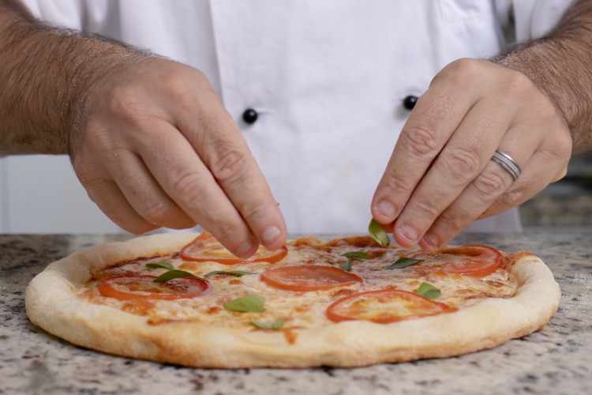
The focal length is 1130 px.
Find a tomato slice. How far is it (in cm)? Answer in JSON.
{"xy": [384, 306], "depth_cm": 60.7}
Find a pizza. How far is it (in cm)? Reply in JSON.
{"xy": [290, 299], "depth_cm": 63.6}
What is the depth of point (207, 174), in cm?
59.2
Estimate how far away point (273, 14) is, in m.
0.860
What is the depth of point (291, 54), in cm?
86.3
